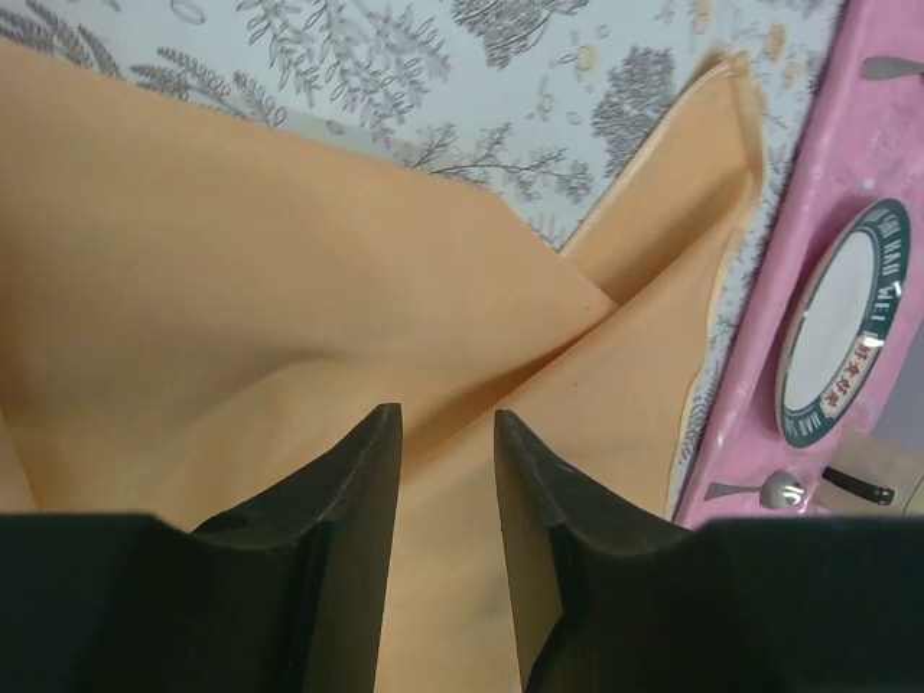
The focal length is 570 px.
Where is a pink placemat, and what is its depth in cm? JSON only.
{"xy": [861, 155], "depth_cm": 39.1}
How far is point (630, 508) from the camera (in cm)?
8.1
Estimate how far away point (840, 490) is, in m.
0.52
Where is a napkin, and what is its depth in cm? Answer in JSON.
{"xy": [223, 285], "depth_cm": 16.7}
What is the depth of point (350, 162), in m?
0.18
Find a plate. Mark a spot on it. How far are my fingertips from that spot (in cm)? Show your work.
Where the fingertips would meet: pixel (445, 420), depth ≈ 14.9 cm
Plate: pixel (852, 296), depth ≈ 46.2 cm
Forward = object depth − fingertip depth = 46.2 − 14.9 = 31.3 cm
Right of the fingertips ≈ 33.3 cm
Down from the fingertips ≈ -6.3 cm
Distance = √(forward² + right² + down²) = √(31.3² + 33.3² + (-6.3)²) = 46.1 cm
